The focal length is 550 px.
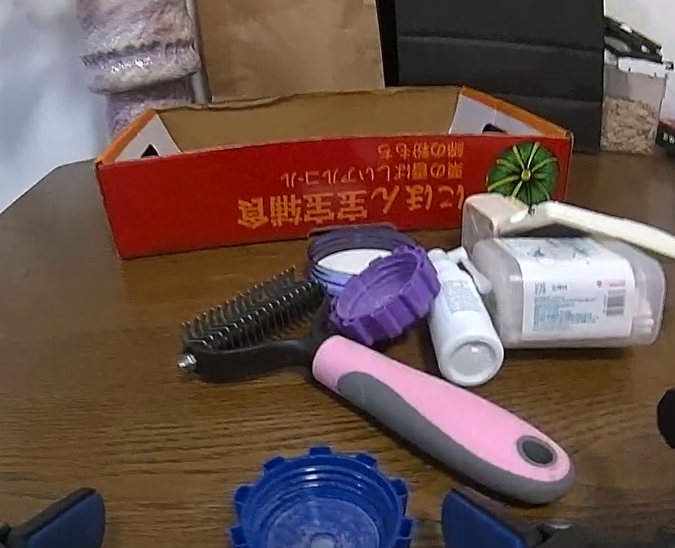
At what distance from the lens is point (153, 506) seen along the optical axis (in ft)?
0.559

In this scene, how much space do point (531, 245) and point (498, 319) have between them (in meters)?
0.044

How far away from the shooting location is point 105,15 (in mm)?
491

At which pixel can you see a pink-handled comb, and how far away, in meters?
[423, 409], 0.185 meters

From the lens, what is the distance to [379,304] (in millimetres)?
238

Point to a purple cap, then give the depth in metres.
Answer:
(383, 299), 0.239 metres

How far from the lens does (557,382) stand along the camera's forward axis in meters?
0.227

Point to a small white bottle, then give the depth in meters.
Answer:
(463,329), 0.218 meters

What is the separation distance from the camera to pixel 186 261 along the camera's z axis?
344mm

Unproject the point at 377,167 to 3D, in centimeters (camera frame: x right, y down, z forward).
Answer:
(2.6, -6.9, 34.7)

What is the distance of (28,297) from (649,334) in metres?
0.360

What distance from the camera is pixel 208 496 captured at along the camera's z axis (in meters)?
0.175

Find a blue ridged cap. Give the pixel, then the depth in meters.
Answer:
(323, 547), 0.138 meters

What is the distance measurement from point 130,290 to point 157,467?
154mm

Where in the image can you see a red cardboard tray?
[329,201]

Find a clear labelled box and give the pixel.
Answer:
[569, 303]

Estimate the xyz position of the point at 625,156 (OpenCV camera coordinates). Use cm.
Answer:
(36.4, -15.9, 60.9)

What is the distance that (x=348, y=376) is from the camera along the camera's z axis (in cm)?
20.6

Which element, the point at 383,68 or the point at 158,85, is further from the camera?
the point at 383,68

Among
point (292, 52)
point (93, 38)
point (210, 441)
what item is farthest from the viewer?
point (292, 52)

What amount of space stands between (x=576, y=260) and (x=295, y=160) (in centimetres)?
18.3

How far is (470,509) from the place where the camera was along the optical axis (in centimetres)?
11.8

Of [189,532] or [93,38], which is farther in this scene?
[93,38]
